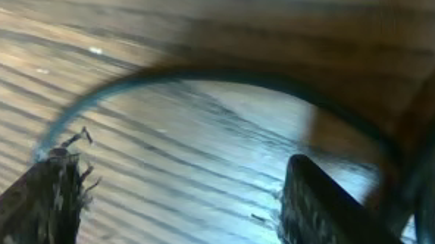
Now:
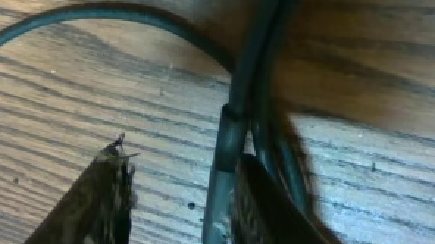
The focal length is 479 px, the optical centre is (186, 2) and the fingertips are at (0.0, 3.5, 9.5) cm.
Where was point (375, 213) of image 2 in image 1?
out of view
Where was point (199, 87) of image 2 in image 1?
[334, 168]
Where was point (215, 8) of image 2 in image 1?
[366, 85]
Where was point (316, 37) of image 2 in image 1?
out of view
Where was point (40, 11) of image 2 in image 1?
[155, 65]
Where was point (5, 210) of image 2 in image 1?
out of view
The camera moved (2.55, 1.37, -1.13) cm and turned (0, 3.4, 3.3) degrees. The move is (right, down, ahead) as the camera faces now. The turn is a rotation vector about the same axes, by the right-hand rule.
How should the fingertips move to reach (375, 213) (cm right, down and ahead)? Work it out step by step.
In image 1: out of view, so can't triangulate
Depth ≈ 10.9 cm
Right of the camera = (x - centre x) · depth / focal length = (375 - 186) · 10.9 / 479 = 4.3 cm
Down from the camera = (y - centre y) · depth / focal length = (213 - 2) · 10.9 / 479 = 4.8 cm
From the fingertips = (right, down, depth) - fingertips = (4.3, 4.8, 10.9) - (0.0, 3.5, 9.5) = (4.3, 1.3, 1.4) cm
Between the fingers? no
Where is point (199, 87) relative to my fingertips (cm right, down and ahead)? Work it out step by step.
In image 1: (334, 168)
Lens distortion: small
With the camera's turn undone = (334, 168) rotated by (0, -3.4, -3.3) degrees = (312, 157)
Shift in x = 312 - 199 = 113 px
Pixels from centre = 312 - 186 = 126 px
Depth = (focal length · move right - pixels from centre · move ahead) / shift = (479 · 2.55 - 126 · (-1.13)) / 113 = (1221.45 - (-142.38)) / 113 = 1363.83 / 113 = 12.1 cm
Right of the camera = (x - centre x) · depth / focal length = (199 - 186) · 12.1 / 479 = 0.3 cm
Down from the camera = (y - centre y) · depth / focal length = (87 - 2) · 12.1 / 479 = 2.1 cm
From the fingertips = (right, down, depth) - fingertips = (0.3, 2.1, 12.1) - (0.0, 3.5, 9.5) = (0.3, -1.4, 2.6) cm
Between the fingers? no
